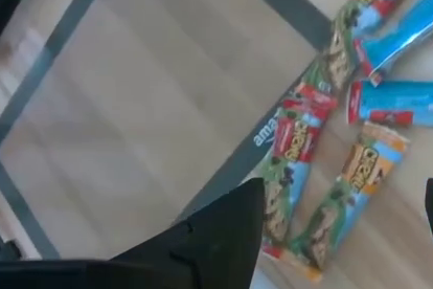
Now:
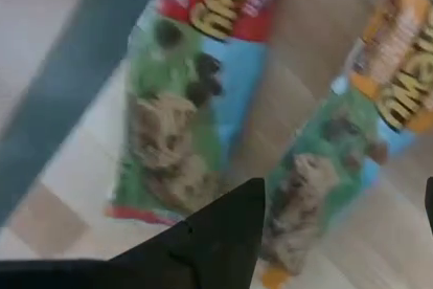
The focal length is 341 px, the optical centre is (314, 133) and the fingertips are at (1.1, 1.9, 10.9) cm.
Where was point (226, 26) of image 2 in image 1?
[296, 157]
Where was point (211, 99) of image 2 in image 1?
[289, 185]
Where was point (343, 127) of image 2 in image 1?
[339, 193]
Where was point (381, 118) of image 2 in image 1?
[351, 188]
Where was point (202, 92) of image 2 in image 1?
[285, 182]
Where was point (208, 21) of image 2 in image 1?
[290, 155]
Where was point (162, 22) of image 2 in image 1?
[273, 156]
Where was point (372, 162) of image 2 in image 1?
[350, 205]
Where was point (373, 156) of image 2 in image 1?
[350, 203]
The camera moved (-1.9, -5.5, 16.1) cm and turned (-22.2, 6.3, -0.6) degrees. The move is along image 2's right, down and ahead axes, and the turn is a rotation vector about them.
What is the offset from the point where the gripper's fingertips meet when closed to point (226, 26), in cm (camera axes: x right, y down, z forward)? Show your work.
Same point in image 1: (296, 157)
Lens distortion: small
Without the rotation = (296, 157) rotated by (22.2, -6.3, 0.6) degrees = (256, 20)
Disparity in x = 256 - 226 = 30 px
Pixels from centre = 256 - 314 = -58 px
Depth = (focal length × move right - pixels from centre × move ahead) / disparity = (341 × (-1.9) - (-58) × 16.1) / 30 = (-647.9 - (-933.8)) / 30 = 285.9 / 30 = 9.5 cm
Right of the camera = (x - centre x) × depth / focal length = (226 - 314) × 9.5 / 341 = -2.5 cm
Down from the camera = (y - centre y) × depth / focal length = (26 - 133) × 9.5 / 341 = -3.0 cm
From the fingertips = (right, down, depth) - fingertips = (-2.5, -3.0, 9.5) - (1.1, 1.9, 10.9) = (-3.6, -4.9, -1.4) cm
Between the fingers? no
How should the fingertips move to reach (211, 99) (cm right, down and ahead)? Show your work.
Same point in image 1: (289, 185)
Lens distortion: small
Without the rotation = (289, 185) rotated by (22.2, -6.3, 0.6) degrees = (250, 50)
Disparity in y = 50 - 99 = -49 px
Pixels from centre = 50 - 133 = -83 px
Depth = (focal length × move down - pixels from centre × move ahead) / disparity = (341 × (-5.5) - (-83) × 16.1) / (-49) = (-1875.5 - (-1336.3)) / (-49) = -539.2 / (-49) = 11.0 cm
Right of the camera = (x - centre x) × depth / focal length = (211 - 314) × 11.0 / 341 = -3.3 cm
Down from the camera = (y - centre y) × depth / focal length = (99 - 133) × 11.0 / 341 = -1.1 cm
From the fingertips = (right, down, depth) - fingertips = (-3.3, -1.1, 11.0) - (1.1, 1.9, 10.9) = (-4.4, -3.0, 0.1) cm
Between the fingers? no
